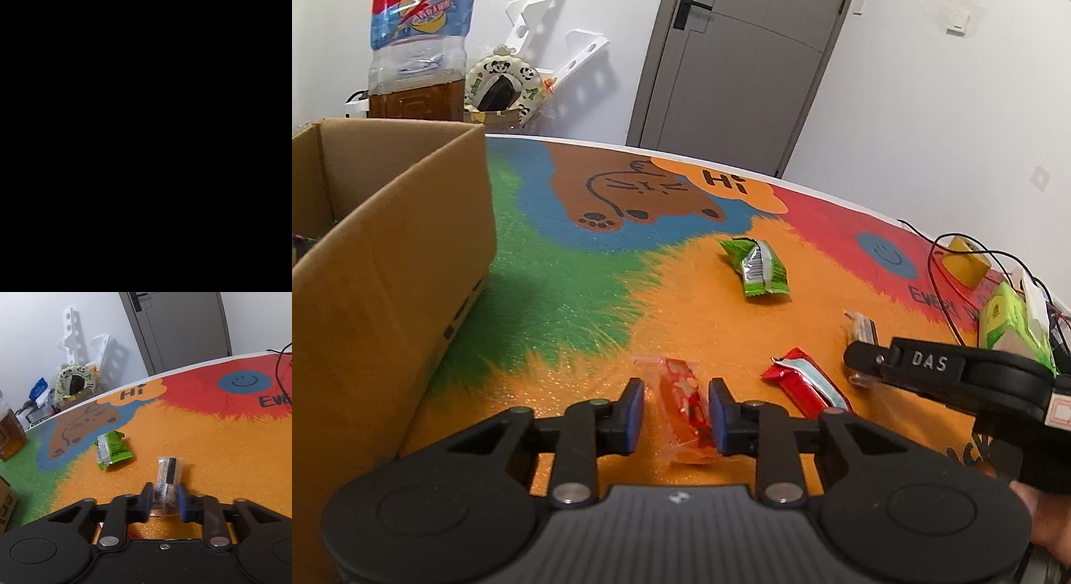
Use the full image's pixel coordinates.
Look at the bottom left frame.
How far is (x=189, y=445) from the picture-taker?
21.1 centimetres

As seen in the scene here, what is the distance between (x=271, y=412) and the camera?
0.201m

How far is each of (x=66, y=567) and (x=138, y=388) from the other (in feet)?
1.216

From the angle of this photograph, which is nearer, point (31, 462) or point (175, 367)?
point (31, 462)

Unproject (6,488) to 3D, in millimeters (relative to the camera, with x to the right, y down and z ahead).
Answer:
(-215, 74, 220)

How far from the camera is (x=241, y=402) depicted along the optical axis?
238mm

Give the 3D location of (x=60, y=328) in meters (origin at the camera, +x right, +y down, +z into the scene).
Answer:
(-0.850, -1.046, 1.449)

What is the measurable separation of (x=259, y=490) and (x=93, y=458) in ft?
0.689

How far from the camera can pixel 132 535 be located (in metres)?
0.149

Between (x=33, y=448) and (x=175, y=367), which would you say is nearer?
(x=33, y=448)

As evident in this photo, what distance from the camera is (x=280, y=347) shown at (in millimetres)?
794

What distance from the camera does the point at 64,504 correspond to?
0.681ft

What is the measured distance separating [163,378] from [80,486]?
0.904ft

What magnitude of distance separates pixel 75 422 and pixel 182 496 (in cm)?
32.3

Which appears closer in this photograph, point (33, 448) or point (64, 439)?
point (64, 439)

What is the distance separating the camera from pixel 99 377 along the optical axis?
5.186 ft

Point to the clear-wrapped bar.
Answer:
(167,478)

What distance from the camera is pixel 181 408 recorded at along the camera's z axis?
0.896ft
